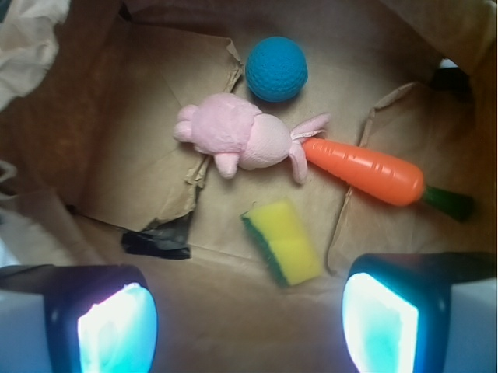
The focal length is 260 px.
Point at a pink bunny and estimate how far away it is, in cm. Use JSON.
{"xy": [227, 128], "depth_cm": 15.0}
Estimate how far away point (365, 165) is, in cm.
16.0
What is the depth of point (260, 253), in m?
0.183
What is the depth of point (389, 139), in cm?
17.8
